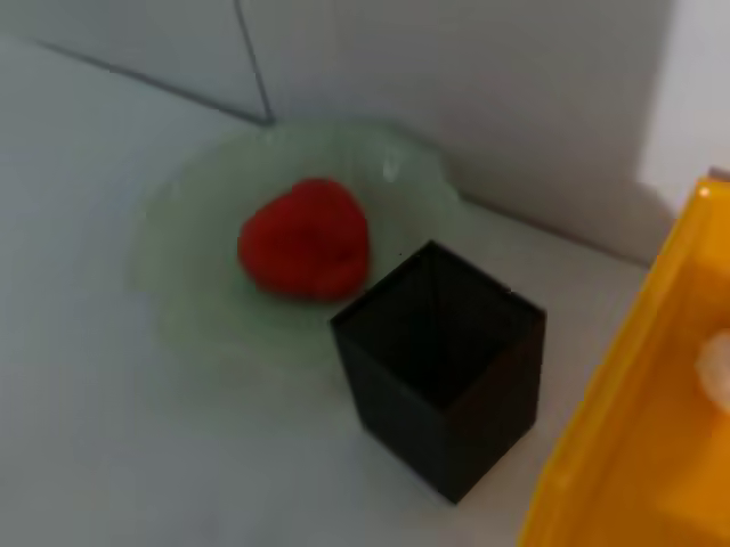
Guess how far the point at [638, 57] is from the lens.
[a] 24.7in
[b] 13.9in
b
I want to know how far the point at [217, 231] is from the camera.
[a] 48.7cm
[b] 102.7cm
a
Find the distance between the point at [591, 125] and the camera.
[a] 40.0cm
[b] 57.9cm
a
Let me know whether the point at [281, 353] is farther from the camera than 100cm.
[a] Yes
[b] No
b
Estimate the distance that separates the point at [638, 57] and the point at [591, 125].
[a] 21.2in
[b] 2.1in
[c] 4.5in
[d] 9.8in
b
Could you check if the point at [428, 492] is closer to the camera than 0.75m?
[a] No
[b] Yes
b
